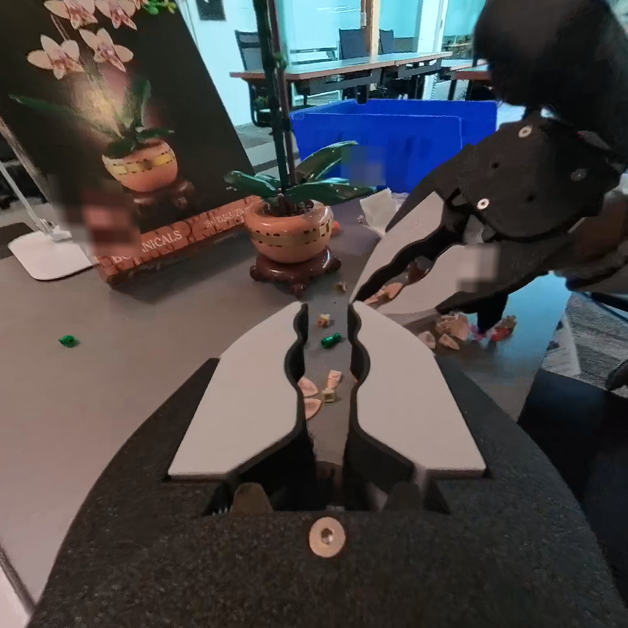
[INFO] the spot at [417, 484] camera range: 60 millimeters
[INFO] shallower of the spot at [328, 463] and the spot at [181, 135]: The spot at [328, 463]
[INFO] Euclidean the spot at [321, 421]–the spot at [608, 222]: 213 millimeters
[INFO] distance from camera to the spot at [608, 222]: 176 millimeters
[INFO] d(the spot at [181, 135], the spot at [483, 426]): 370 millimeters
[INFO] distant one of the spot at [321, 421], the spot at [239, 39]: The spot at [239, 39]
